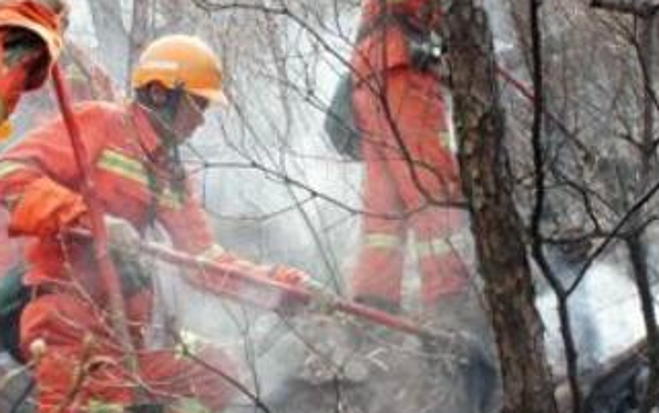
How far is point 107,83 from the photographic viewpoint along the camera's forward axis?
7.24m

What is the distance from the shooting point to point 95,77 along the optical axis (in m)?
7.11

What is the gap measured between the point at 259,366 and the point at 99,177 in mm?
1951

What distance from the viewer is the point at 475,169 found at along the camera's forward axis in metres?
2.65

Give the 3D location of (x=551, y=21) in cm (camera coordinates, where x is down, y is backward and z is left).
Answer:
(-110, -712, -132)

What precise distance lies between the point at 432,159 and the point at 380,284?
0.71m

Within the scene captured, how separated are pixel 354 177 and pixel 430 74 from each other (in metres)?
3.05

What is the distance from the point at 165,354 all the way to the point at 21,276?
2.41 feet

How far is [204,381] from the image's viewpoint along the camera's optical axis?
4893 millimetres

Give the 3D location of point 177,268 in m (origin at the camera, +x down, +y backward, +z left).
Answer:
(0.27, -5.06, 0.66)

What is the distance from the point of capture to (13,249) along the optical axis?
21.1ft

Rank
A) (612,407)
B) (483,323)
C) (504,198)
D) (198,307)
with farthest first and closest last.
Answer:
(198,307)
(483,323)
(612,407)
(504,198)

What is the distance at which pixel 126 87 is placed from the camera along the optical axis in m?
9.49

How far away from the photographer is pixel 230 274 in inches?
192

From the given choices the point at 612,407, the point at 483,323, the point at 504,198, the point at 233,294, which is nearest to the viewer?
the point at 504,198

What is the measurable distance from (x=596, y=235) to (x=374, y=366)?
3.20 metres

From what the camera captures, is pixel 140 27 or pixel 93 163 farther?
pixel 140 27

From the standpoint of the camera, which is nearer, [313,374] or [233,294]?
[233,294]

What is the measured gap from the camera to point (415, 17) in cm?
596

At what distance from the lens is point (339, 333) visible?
6037 millimetres

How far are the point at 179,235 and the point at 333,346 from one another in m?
1.26

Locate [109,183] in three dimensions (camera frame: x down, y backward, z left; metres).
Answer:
(-0.10, -4.96, 0.93)

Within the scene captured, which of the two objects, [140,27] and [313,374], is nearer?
[313,374]
